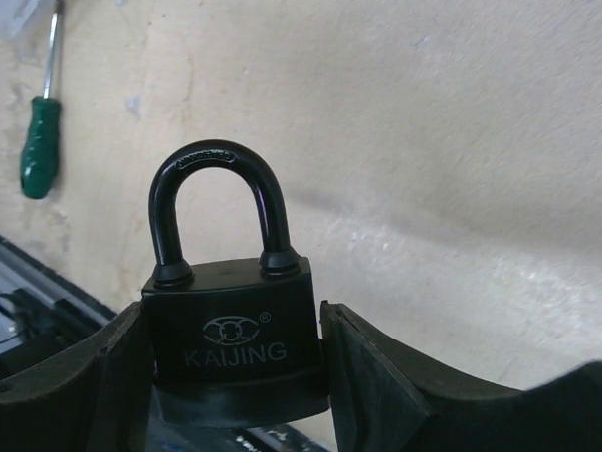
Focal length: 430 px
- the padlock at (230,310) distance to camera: 124 mm
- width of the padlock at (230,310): 50 mm
